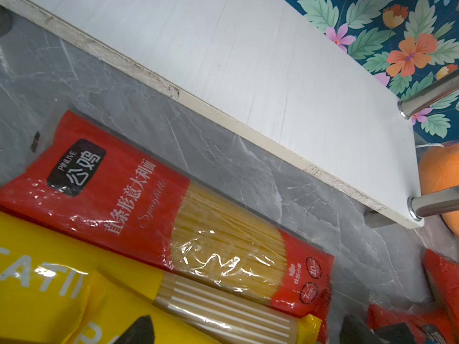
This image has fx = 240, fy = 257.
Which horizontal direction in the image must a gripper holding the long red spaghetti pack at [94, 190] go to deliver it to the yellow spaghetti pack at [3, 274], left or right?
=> Left.
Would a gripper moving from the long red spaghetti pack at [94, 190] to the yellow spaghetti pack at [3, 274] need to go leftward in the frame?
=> Yes.
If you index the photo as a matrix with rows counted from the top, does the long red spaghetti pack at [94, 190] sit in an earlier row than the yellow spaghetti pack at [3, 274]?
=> Yes.
